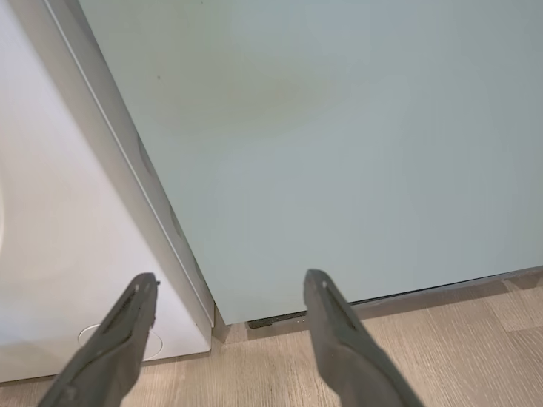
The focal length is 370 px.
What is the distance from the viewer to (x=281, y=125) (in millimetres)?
293

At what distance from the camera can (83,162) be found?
0.908 feet

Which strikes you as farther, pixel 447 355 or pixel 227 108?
pixel 447 355

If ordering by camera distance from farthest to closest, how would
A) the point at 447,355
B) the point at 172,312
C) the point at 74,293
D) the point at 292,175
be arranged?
the point at 447,355 > the point at 172,312 > the point at 74,293 > the point at 292,175

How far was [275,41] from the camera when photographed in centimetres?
25.3

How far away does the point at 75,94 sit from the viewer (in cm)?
25.0

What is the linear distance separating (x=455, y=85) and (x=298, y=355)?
0.388 m

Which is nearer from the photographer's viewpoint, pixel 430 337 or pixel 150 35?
pixel 150 35

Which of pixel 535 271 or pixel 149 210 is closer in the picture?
pixel 149 210

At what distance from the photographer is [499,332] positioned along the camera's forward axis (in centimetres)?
50.3

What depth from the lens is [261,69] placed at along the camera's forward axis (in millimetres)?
263

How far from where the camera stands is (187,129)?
281 millimetres

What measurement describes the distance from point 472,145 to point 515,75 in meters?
0.062

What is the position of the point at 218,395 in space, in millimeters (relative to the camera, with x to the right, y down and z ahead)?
(-72, 265, 477)

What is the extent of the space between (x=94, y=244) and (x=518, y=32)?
390 millimetres

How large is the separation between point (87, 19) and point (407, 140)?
0.855ft

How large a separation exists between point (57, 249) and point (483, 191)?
42.4 centimetres

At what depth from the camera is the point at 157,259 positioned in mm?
363

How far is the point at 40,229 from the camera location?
31.4 cm

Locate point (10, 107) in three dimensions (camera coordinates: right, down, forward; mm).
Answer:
(-187, -70, 239)

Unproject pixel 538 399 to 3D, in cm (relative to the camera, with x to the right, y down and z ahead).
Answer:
(31.1, 22.8, 43.3)

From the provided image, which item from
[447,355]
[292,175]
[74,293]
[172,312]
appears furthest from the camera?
[447,355]

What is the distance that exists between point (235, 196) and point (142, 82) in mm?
126
